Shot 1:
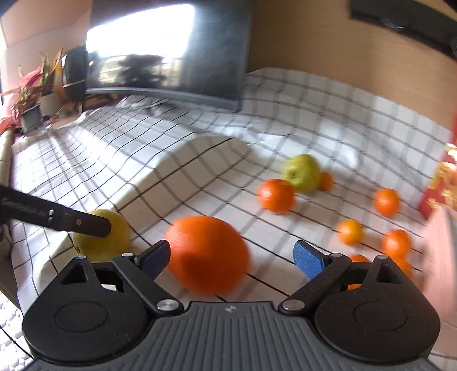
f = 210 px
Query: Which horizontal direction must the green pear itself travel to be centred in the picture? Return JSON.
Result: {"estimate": "left"}
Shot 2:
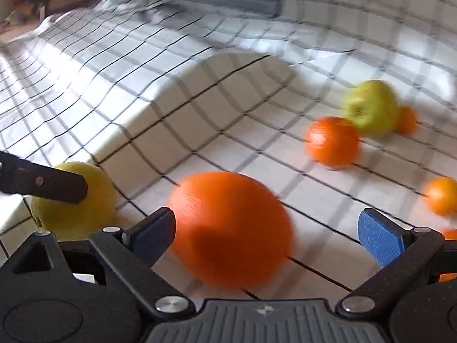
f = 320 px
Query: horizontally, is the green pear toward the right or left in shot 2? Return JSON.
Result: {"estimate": "right"}
